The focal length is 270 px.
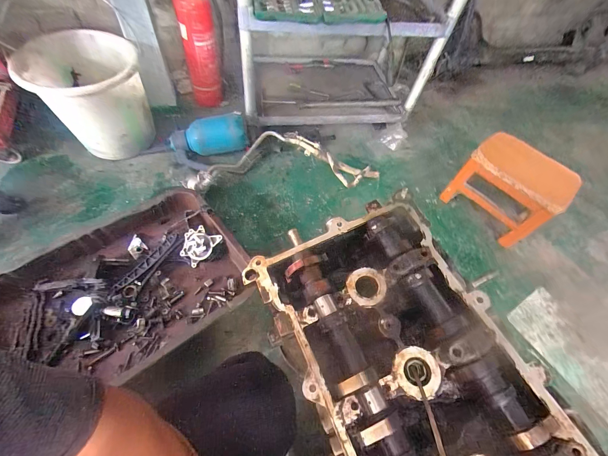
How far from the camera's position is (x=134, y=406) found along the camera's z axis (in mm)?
278

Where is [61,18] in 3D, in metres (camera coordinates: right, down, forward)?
(-0.738, -0.637, 0.832)

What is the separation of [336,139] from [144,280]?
2.834 ft

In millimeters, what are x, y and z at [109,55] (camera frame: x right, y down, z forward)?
(-606, -538, 850)

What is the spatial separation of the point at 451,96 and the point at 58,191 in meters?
1.78

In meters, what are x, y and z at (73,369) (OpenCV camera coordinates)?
(-0.539, 0.331, 0.638)

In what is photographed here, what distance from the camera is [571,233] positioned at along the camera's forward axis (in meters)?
1.05

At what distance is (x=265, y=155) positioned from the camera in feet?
3.54

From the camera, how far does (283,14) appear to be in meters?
0.76

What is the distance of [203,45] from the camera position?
943mm

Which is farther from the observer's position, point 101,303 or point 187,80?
point 187,80

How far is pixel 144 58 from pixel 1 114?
0.49m

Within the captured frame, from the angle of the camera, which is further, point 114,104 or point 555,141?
point 555,141

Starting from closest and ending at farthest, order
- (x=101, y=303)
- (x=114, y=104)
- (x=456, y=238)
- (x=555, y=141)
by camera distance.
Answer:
(x=101, y=303), (x=114, y=104), (x=456, y=238), (x=555, y=141)

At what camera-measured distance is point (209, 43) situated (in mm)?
946

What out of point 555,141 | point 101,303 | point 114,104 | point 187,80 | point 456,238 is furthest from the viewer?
point 555,141

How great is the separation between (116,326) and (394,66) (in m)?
1.80

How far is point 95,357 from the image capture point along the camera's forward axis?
0.66 meters

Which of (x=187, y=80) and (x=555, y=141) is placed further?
(x=555, y=141)

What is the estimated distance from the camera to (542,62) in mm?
1634

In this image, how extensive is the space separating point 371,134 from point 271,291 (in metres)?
1.03

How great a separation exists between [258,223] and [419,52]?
1.31 meters

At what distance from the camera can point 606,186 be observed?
3.899 ft
